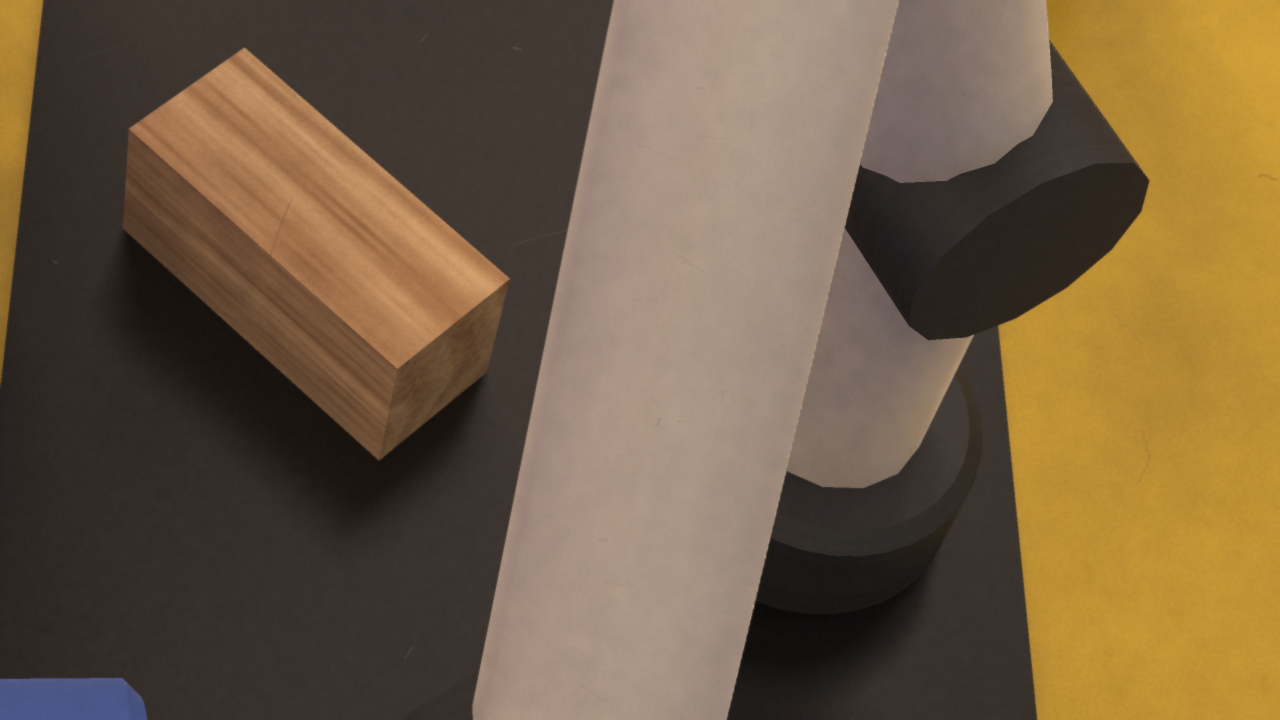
Question: Compute the depth of the point at column 25, row 551 in camera coordinates.
Answer: I'd say 66.0 centimetres.

Question: Looking at this photo, would you say the point at column 341, row 554 is nearer to the camera than the point at column 714, row 705? Reply YES or NO.
Answer: NO

Question: Is distance camera to the block at pixel column 311, row 251 smaller than 30 centimetres? Reply YES or NO.
Answer: NO

Question: Tell me the distance between the camera and the point at column 434, row 281.
Answer: Roughly 66.9 centimetres.

